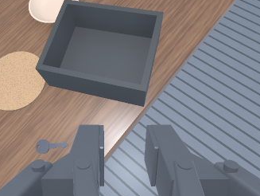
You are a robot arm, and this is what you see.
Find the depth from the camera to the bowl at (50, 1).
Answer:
399 millimetres
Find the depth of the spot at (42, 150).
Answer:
309 millimetres
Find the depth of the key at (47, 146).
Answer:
311 millimetres
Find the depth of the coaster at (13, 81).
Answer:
344 millimetres
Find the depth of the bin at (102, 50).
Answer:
362 millimetres
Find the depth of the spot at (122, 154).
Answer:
1021 millimetres
